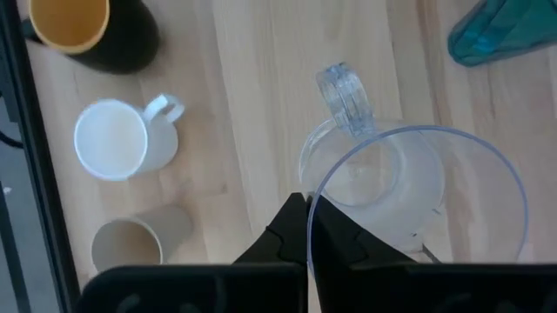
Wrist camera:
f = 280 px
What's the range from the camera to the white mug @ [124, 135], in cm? About 30.8cm
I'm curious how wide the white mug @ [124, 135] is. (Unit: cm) About 7.7cm
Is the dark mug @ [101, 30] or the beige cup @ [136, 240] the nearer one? The dark mug
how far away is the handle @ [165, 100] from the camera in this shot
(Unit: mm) About 313mm
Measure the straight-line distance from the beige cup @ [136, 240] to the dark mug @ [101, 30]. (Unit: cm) About 23.3cm
